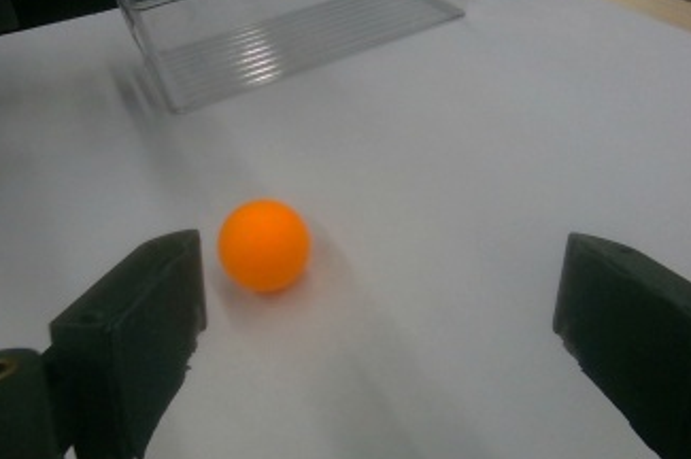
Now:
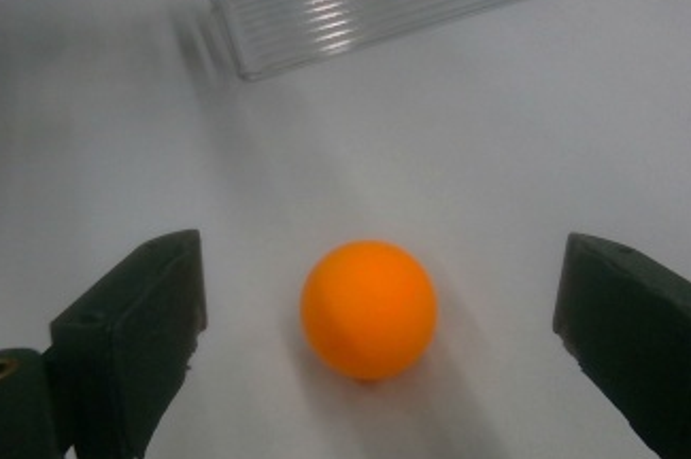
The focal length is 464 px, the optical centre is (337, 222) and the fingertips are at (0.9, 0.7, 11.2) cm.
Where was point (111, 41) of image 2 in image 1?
[59, 92]
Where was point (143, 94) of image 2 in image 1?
[91, 130]
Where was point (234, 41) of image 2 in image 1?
[164, 85]
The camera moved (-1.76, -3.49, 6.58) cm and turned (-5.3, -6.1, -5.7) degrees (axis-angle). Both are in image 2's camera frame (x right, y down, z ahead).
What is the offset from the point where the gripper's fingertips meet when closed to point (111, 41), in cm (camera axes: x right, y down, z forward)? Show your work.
In image 1: (59, 92)
Lens distortion: small
With the camera's turn undone = (59, 92) rotated by (5.3, 6.1, 5.7) degrees = (130, 29)
Shift in x = 130 − 111 = 19 px
Pixels from centre = 130 − 337 = -207 px
Depth = (focal length × move right − pixels from centre × move ahead) / shift = (464 × (-1.76) − (-207) × 6.58) / 19 = (-816.64 − (-1362.06)) / 19 = 545.42 / 19 = 28.7 cm
Right of the camera ≈ -14.0 cm
Down from the camera ≈ -11.3 cm
Offset = (right, down, depth) − fingertips = (-14.0, -11.3, 28.7) − (0.9, 0.7, 11.2) = (-14.9, -12.0, 17.5) cm
Is that point where the fingertips would close? no
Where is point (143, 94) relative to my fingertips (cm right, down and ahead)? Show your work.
In image 1: (91, 130)
Lens distortion: small
With the camera's turn undone = (91, 130) rotated by (5.3, 6.1, 5.7) degrees = (158, 69)
Shift in y = 69 − 94 = -25 px
Pixels from centre = 69 − 222 = -153 px
Depth = (focal length × move down − pixels from centre × move ahead) / shift = (464 × (-3.49) − (-153) × 6.58) / (-25) = (-1619.36 − (-1006.74)) / (-25) = -612.62 / (-25) = 24.5 cm
Right of the camera = (x − centre x) × depth / focal length = (143 − 337) × 24.5 / 464 = -10.2 cm
Down from the camera = (y − centre y) × depth / focal length = (94 − 222) × 24.5 / 464 = -6.8 cm
Offset = (right, down, depth) − fingertips = (-10.2, -6.8, 24.5) − (0.9, 0.7, 11.2) = (-11.1, -7.5, 13.3) cm
Is that point where the fingertips would close? no
